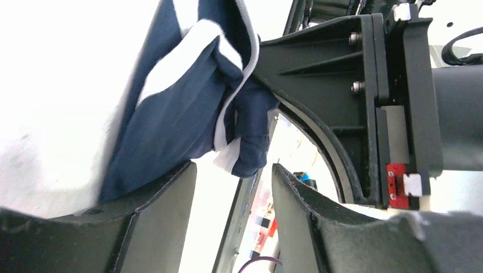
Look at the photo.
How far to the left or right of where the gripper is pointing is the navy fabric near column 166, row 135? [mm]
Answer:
left by 28 millimetres
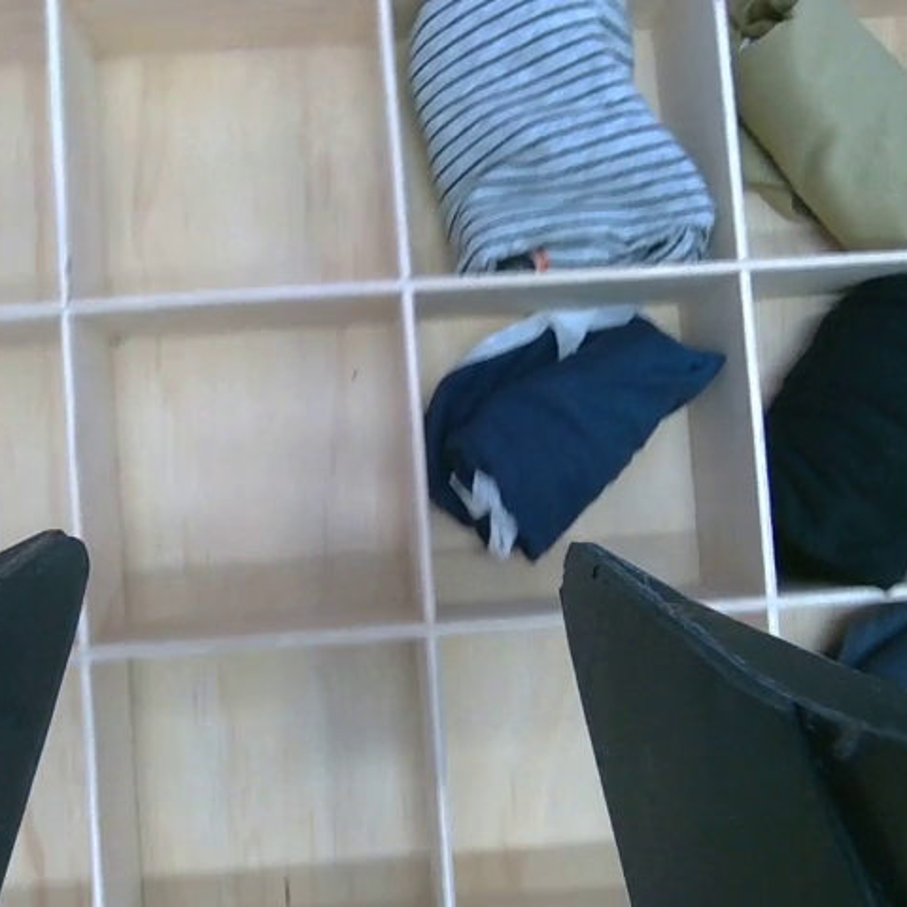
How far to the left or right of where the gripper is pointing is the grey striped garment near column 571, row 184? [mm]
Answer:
right by 77 millimetres
